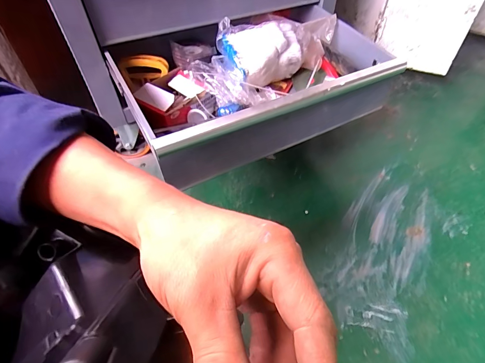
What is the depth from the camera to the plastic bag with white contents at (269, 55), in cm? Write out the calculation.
Edge pixels: (216, 38), (332, 38)
True size parallel to the image plane ≈ 30.5 cm
Size in pixels = 332 - 216 = 116 px
Focal length ≈ 320 px
Depth = focal length · true size / size in pixels = 320 · 30.5 / 116 = 84.1 cm
